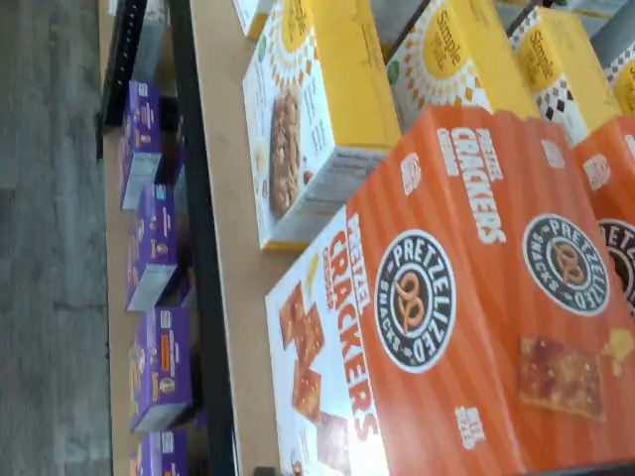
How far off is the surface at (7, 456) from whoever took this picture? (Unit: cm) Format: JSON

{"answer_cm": 91.5}

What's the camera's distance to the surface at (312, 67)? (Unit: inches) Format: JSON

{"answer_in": 13.7}

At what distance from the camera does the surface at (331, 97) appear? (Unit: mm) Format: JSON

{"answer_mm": 329}

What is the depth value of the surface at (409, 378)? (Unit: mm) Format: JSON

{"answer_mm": 234}

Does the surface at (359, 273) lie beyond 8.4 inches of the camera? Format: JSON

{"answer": true}

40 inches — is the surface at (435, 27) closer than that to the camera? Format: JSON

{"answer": true}

